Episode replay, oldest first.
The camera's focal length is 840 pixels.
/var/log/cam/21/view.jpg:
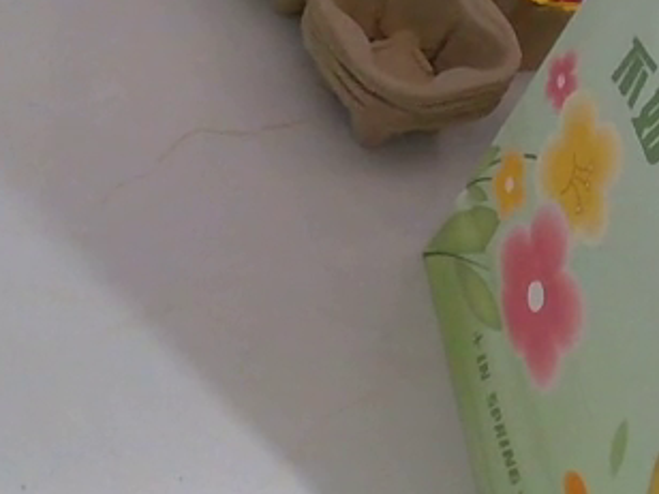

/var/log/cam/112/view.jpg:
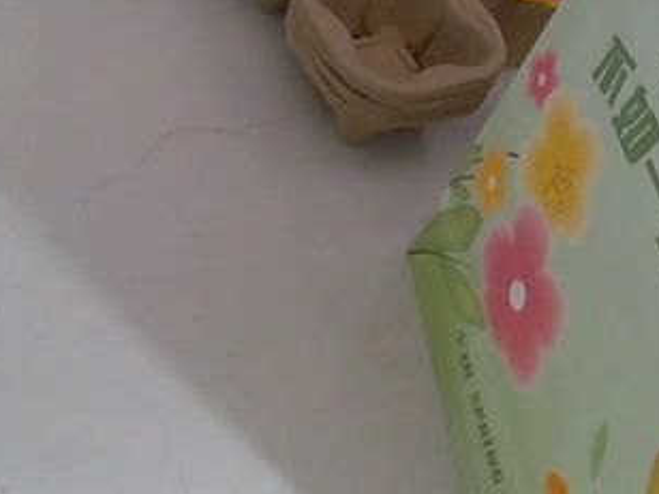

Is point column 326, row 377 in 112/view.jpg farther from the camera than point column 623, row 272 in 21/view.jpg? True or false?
True.

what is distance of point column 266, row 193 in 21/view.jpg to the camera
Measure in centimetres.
About 43.8 cm.

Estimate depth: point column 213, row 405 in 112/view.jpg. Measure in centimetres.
About 36.9 cm.

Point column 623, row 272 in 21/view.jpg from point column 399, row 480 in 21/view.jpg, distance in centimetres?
About 15.0 cm.

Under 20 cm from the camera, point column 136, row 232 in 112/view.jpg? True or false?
False.

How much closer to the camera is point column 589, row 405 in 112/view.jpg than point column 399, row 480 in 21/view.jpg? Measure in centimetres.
8.8 cm.

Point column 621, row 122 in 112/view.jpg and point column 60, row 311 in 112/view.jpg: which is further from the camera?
Point column 60, row 311 in 112/view.jpg.

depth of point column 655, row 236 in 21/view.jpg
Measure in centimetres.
About 26.2 cm.

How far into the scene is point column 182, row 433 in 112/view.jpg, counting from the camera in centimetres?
About 35.9 cm.

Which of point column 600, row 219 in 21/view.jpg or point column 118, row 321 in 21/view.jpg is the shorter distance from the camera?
Point column 600, row 219 in 21/view.jpg.

